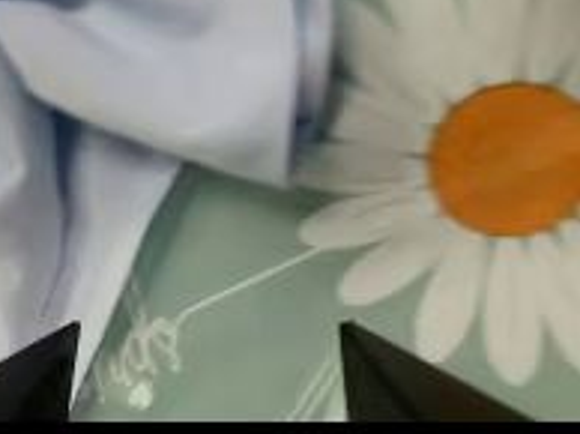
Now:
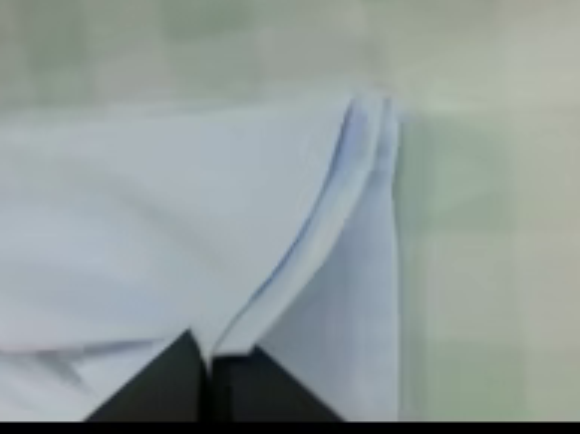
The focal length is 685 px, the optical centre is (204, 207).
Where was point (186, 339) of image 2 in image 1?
on the gripper
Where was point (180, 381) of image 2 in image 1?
on the gripper
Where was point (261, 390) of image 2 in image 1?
on the gripper
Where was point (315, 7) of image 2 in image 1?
out of view
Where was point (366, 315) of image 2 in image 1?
out of view
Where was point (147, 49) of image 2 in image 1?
out of view
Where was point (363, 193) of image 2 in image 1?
out of view
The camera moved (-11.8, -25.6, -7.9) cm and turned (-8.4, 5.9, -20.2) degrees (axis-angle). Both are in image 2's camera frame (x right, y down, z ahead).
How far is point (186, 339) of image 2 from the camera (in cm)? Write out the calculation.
Same point in image 1: it moves with the camera, so can't triangulate
Estimated depth ≈ 18.0 cm
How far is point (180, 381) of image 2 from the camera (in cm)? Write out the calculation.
Same point in image 1: it moves with the camera, so can't triangulate
Estimated depth ≈ 15.1 cm
